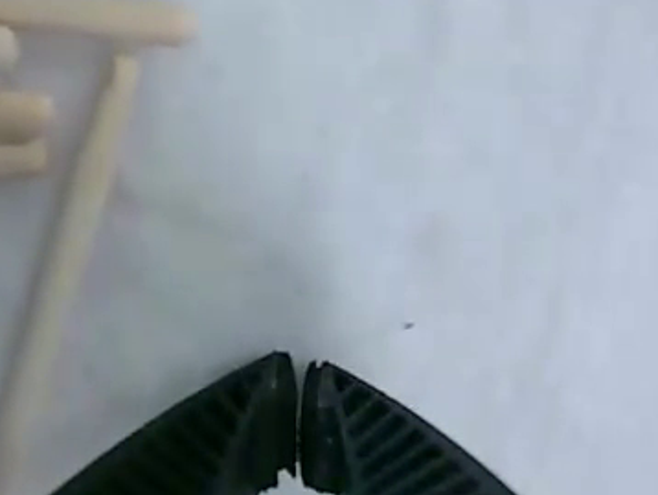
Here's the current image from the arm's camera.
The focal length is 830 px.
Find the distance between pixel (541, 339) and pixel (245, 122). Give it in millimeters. ~66mm
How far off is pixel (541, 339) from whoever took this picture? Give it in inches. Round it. ~6in
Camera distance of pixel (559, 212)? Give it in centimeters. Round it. ~15cm
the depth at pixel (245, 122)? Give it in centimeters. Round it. ~13cm
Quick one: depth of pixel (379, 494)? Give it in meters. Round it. ~0.10m
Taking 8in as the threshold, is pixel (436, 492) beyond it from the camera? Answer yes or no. no
